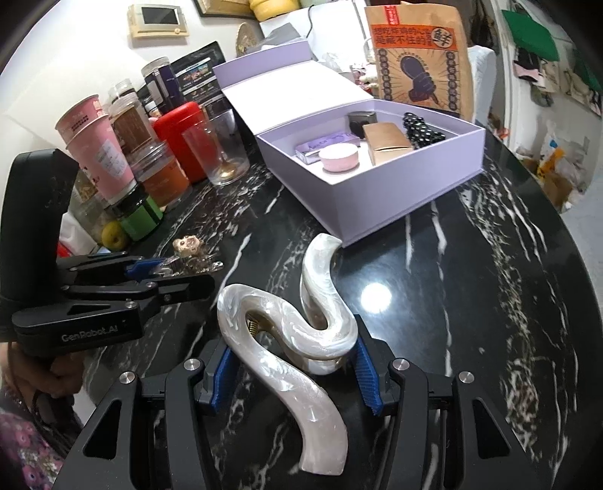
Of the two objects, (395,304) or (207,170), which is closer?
(395,304)

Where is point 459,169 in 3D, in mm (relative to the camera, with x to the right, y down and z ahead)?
(173, -94, 189)

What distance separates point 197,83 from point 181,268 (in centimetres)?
45.4

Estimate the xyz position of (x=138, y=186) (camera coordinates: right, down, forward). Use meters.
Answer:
(-0.251, -0.112, 0.293)

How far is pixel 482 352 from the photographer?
0.10m

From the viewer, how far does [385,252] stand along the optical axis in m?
0.17

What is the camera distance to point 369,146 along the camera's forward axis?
0.790ft

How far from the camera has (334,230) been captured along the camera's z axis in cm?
19.3

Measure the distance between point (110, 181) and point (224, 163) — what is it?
18.6 centimetres

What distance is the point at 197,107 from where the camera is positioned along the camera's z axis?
338mm

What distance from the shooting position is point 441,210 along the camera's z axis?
0.612 feet

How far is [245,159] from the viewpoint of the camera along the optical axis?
13.53 inches

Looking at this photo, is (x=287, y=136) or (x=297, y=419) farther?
(x=287, y=136)

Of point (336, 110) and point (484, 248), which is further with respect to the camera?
point (336, 110)

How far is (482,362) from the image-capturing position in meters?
0.10

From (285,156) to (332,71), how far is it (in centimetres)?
32.8

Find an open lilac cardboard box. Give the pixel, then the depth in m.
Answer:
(396, 196), 0.178 m

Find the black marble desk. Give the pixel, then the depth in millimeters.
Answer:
(471,302), 124 millimeters

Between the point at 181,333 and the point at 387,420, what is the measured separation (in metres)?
0.17
